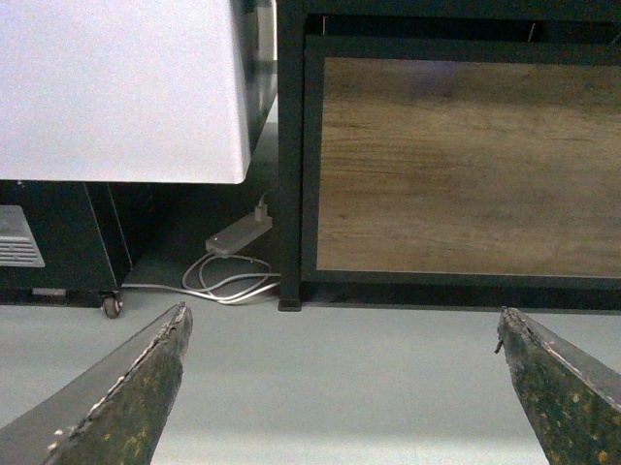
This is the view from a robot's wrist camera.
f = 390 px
Distance from camera to point <266, 284> minus distance to point <581, 126>: what is it in meters?
=> 0.273
Point <561, 161> is how far from the camera in meters?
=> 0.652
Between point <87, 210> and point <566, 402>, which is nearer the lens?
=> point <566, 402>
So how far is point <388, 94> from point <441, 177> in meters?
=> 0.178
Find the depth of point <441, 177>. Report lengths in meters.
=> 0.679
Guess how far point <388, 94> is from the lens. Report lengths in meters.
=> 0.601
